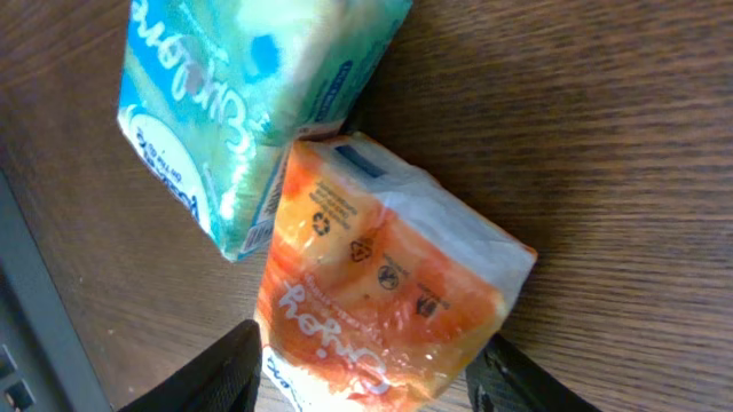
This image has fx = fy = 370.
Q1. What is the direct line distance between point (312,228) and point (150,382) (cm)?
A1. I get 27.6 cm.

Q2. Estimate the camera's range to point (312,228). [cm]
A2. Roughly 7.4 cm from the viewpoint.

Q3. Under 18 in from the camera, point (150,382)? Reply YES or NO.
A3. YES

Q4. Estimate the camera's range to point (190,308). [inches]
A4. Point (190,308) sits about 7.4 in away.

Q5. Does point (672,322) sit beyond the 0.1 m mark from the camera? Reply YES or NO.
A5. NO

